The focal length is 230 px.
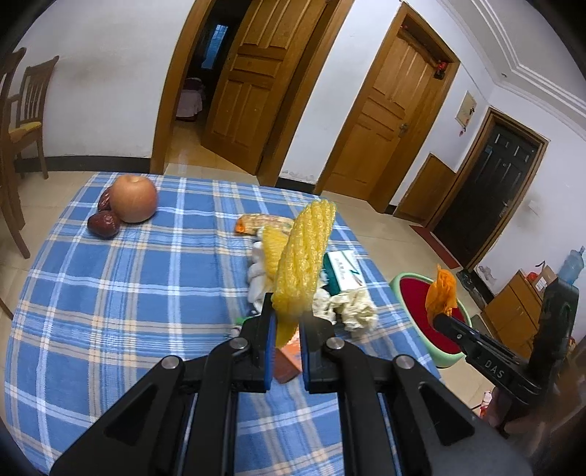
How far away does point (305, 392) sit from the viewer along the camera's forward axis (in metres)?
0.183

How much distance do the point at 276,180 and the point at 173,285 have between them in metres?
1.602

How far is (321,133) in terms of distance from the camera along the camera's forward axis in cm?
156.4

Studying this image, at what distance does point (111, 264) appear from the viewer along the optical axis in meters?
0.204

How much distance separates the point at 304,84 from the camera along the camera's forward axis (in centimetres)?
125.6

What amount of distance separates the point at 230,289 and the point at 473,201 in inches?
123.89

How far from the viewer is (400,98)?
1.683m

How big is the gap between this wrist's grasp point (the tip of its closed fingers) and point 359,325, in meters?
0.142

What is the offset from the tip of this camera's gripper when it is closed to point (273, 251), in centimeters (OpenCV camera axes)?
(-1.7, -2.6, 9.7)

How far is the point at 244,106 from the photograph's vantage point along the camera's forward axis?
1.676m

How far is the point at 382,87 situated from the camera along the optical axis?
156.3 centimetres

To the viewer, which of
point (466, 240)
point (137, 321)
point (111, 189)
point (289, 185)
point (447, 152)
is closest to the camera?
point (137, 321)

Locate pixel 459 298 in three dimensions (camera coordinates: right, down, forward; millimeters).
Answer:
(1547, 514, 1581)

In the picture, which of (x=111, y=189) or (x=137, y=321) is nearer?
(x=137, y=321)

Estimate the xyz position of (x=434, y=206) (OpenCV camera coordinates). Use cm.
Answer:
(195.8, -48.3, 258.1)

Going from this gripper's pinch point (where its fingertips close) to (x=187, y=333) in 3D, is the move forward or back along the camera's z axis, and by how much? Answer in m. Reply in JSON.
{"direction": "forward", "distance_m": 0.060}

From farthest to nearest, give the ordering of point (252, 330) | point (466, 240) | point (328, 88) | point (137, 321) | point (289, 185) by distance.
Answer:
point (466, 240)
point (289, 185)
point (328, 88)
point (137, 321)
point (252, 330)

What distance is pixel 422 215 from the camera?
2.647 metres

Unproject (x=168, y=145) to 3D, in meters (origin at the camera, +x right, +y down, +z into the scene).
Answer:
(-0.879, -0.699, 1.348)

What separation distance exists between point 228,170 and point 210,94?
7.205ft

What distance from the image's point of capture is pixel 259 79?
4.921 ft

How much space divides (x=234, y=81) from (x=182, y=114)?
4.729ft

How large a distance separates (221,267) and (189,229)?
0.269 feet

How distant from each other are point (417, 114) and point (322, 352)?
255.4cm

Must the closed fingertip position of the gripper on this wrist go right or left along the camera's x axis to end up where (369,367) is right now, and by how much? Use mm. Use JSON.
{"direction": "right", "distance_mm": 25}

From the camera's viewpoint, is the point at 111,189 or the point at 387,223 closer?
the point at 111,189

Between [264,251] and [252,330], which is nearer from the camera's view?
[252,330]
